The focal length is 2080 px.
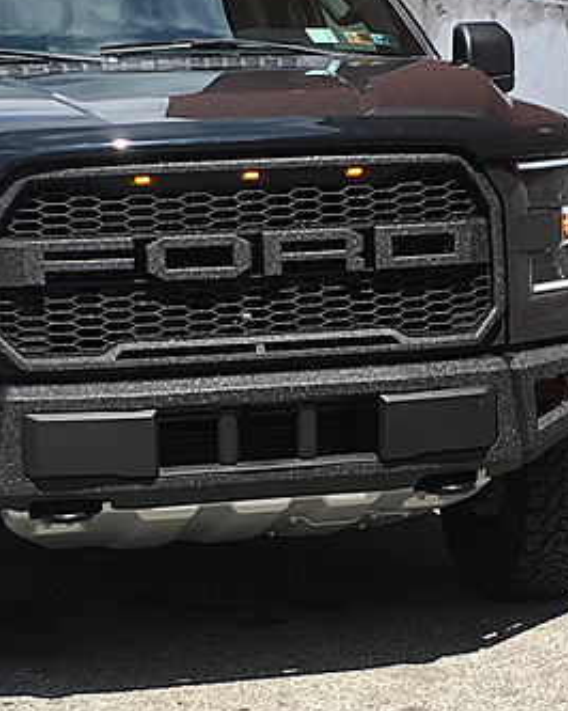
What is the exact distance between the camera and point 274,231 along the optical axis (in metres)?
4.94

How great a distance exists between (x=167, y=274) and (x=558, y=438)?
3.64 feet

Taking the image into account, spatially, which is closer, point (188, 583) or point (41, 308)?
point (41, 308)

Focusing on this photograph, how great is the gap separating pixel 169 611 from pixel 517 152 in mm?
1735

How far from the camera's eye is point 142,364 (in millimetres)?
4878

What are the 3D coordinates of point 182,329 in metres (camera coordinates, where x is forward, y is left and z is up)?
(4.92, 0.24, 0.06)

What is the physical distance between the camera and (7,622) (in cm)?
586

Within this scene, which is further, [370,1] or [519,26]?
[519,26]

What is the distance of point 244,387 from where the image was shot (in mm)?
4885

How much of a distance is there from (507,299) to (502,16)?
4605mm

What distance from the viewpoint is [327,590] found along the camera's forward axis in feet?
20.2

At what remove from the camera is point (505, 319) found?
515cm

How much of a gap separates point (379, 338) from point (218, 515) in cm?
58

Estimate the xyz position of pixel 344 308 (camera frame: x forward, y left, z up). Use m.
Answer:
(5.03, -0.15, 0.11)

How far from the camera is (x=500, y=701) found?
5111 mm

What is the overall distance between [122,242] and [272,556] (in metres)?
2.00

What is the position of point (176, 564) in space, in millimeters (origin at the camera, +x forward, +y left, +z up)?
(6494, 336, -652)

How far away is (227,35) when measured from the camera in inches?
242

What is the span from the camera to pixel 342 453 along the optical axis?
5021mm

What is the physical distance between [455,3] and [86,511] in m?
5.89

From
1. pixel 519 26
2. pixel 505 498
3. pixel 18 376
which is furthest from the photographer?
pixel 519 26

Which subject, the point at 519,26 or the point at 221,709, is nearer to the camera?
the point at 221,709

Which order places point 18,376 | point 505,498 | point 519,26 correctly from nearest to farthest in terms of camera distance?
point 18,376 < point 505,498 < point 519,26
